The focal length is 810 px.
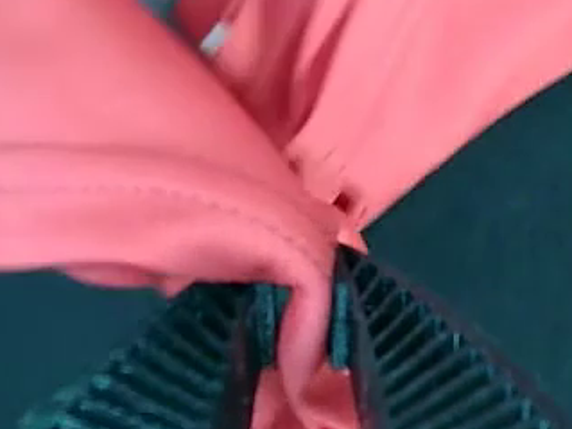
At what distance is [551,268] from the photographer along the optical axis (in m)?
0.239

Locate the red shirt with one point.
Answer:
(415, 0)

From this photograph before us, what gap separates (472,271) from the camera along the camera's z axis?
0.789ft

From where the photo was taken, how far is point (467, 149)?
218 millimetres

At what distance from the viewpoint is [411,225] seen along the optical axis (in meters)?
0.232

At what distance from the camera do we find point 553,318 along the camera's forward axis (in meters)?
0.249

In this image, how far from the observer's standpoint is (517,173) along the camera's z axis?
22.2 cm
